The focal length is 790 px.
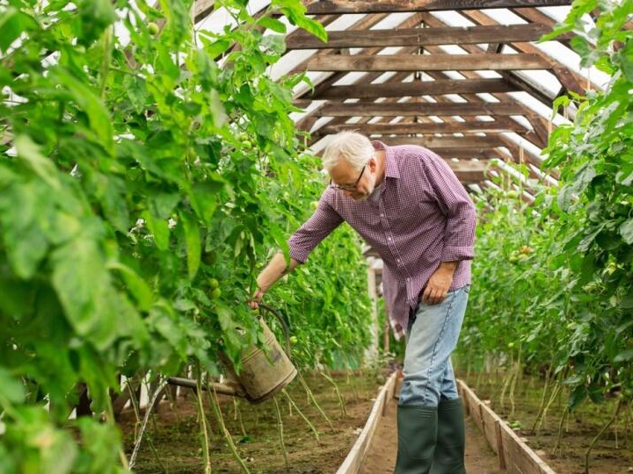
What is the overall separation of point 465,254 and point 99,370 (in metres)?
2.01

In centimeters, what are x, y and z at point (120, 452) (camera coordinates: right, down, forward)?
(-31, 35, 129)

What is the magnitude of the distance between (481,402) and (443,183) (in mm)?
3472

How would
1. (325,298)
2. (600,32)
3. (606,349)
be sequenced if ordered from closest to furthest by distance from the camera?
(600,32) → (606,349) → (325,298)

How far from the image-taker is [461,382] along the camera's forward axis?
8366mm

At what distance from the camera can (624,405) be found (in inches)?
238

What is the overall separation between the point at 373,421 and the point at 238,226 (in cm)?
313

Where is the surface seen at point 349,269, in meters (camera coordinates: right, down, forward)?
(0.29, 0.29, 6.82)

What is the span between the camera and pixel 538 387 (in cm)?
828

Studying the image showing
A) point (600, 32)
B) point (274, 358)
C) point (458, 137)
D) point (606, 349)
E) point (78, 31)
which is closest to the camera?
point (78, 31)

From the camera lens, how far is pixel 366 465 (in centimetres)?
436

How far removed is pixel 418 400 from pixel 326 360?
9.96 ft

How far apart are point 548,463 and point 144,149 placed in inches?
113

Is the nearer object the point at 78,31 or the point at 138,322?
the point at 138,322

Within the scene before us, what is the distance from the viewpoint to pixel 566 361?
2.80 meters

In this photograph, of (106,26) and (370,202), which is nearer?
(106,26)

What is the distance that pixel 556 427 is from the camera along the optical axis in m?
4.91

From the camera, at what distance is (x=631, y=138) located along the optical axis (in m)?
2.02

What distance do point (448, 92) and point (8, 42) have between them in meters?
8.32

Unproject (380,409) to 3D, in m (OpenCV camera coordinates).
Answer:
(0.50, 1.36, 6.20)

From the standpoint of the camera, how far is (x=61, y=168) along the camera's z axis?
2.00 metres

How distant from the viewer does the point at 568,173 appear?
2.85 metres

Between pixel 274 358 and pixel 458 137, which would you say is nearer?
pixel 274 358
